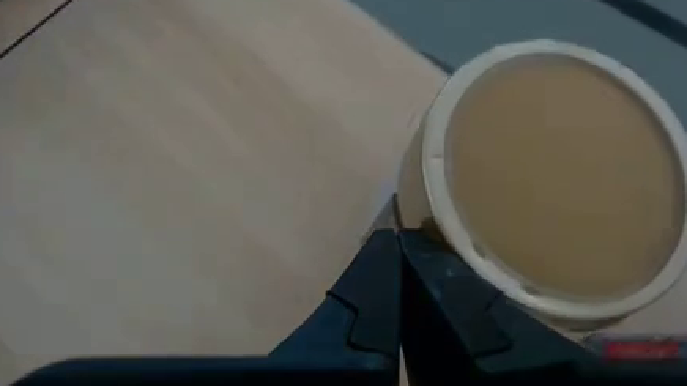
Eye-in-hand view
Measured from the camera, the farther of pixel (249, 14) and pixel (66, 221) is pixel (249, 14).
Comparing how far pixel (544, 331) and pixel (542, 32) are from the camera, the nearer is pixel (544, 331).
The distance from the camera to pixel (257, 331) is 19.7 cm.
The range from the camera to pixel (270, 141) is 21.7 cm.
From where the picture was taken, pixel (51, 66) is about 21.5 cm away.
